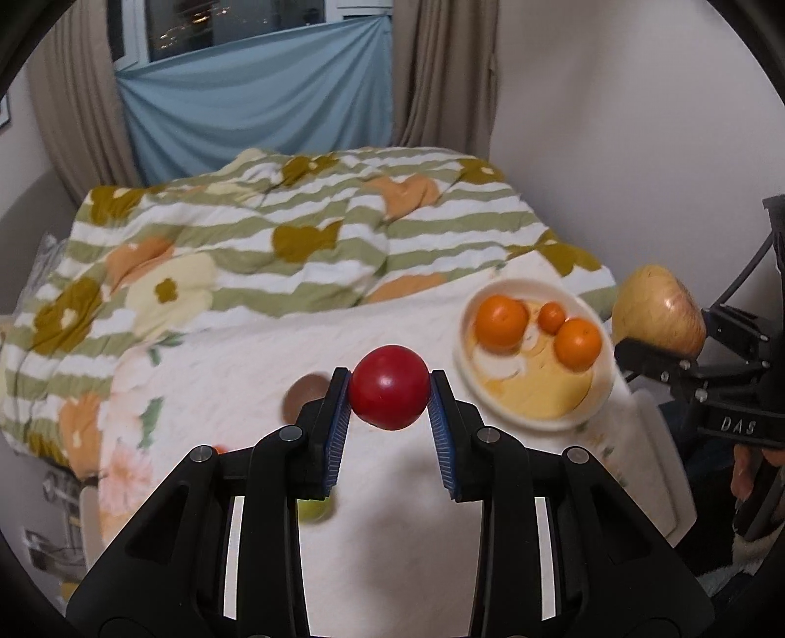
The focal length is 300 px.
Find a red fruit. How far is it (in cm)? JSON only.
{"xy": [391, 382], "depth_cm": 10.4}
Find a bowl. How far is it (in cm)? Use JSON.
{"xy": [538, 291], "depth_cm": 35.8}
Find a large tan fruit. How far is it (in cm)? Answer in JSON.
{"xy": [644, 311], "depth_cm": 12.1}
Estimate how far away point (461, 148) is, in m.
1.343
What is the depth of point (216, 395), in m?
0.279
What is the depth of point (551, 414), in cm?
26.5
